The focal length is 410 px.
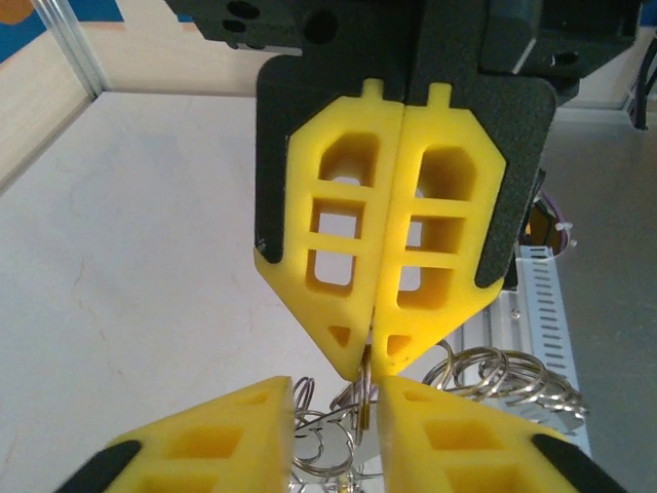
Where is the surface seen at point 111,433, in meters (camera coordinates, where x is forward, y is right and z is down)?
(0.402, -0.219, 0.189)

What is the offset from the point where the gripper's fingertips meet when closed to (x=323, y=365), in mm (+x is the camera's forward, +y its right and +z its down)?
(338, -7, 93)

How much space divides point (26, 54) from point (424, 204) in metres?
0.904

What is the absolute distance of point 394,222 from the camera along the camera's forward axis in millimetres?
80

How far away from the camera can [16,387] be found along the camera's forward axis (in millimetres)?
441

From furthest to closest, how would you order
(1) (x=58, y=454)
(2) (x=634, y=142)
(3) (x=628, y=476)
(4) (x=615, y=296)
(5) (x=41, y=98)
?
1. (5) (x=41, y=98)
2. (2) (x=634, y=142)
3. (4) (x=615, y=296)
4. (1) (x=58, y=454)
5. (3) (x=628, y=476)

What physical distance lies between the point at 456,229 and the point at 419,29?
38mm

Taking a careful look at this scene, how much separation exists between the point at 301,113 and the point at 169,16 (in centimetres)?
80.5

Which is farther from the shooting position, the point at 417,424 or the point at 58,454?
the point at 58,454

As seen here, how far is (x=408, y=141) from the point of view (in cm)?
7.5

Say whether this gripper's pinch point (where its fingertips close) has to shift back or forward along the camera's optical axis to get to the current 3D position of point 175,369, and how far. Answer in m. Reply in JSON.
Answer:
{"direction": "forward", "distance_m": 0.348}

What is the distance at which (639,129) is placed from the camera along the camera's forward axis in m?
0.633

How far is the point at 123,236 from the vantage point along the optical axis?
57.3 cm

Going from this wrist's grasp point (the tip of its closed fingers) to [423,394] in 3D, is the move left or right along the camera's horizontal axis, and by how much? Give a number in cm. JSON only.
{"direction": "right", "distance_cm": 1.7}

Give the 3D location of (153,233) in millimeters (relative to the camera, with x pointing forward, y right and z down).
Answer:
(573, -250, -17)

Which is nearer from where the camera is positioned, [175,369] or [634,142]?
[175,369]

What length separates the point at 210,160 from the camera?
0.666 meters

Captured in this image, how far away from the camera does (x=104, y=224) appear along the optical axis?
1.944 ft

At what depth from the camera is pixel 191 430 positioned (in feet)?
0.229

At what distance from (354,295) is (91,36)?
93.7 centimetres

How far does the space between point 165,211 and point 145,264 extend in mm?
98

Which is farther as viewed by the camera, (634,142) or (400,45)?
(634,142)

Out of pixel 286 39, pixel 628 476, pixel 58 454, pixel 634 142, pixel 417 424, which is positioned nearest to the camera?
pixel 417 424

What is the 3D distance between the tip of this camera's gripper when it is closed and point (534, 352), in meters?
0.399

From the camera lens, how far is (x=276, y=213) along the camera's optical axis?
81 mm

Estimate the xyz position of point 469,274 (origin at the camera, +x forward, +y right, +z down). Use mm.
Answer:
(84, 29, 6)

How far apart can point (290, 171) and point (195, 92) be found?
0.856 meters
